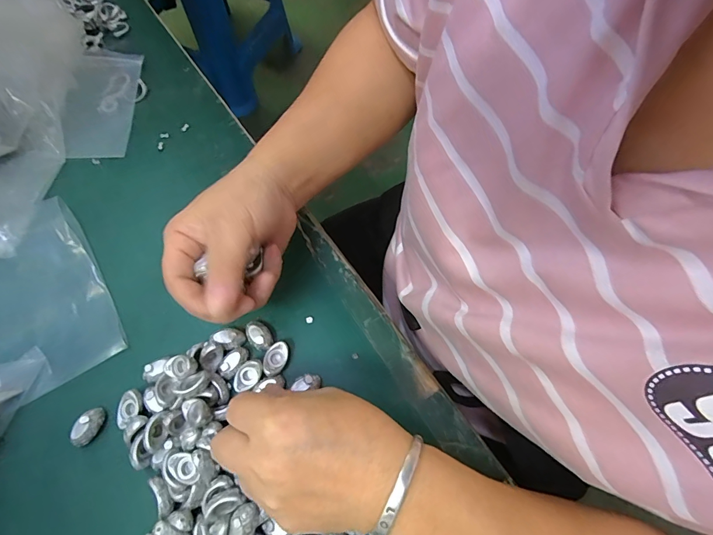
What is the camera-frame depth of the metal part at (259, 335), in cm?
30.4
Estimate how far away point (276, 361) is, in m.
0.293
